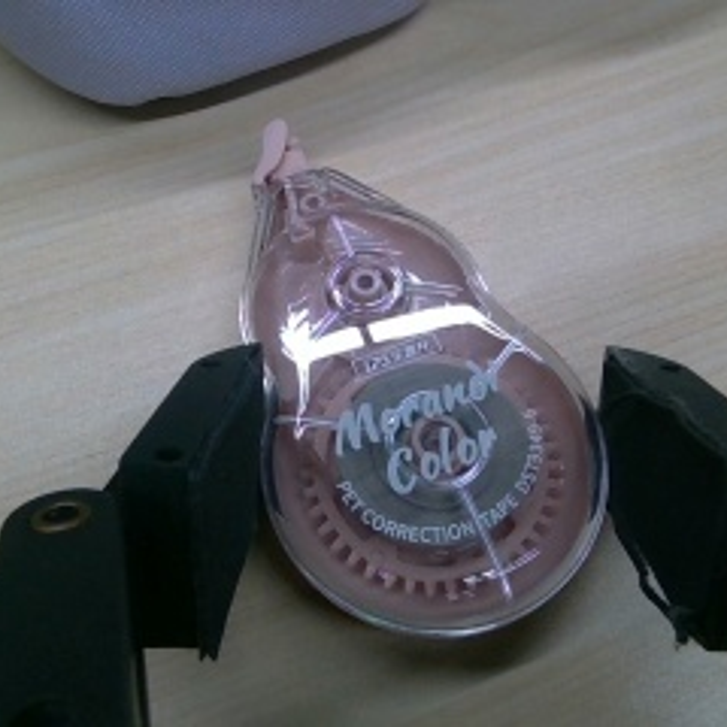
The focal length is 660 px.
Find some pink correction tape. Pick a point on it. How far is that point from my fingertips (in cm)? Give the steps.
Where the fingertips would meet: pixel (435, 407), depth ≈ 11.4 cm
Pink correction tape: pixel (434, 492), depth ≈ 8.5 cm
Ahead = object depth - fingertip depth = 8.5 - 11.4 = -2.9 cm
Right of the fingertips ≈ -0.2 cm
Down from the fingertips ≈ 0.9 cm
Distance = √(ahead² + right² + down²) = √((-2.9)² + (-0.2)² + 0.9²) = 3.0 cm
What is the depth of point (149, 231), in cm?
12.8
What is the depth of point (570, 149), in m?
0.140
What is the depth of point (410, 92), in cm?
14.7
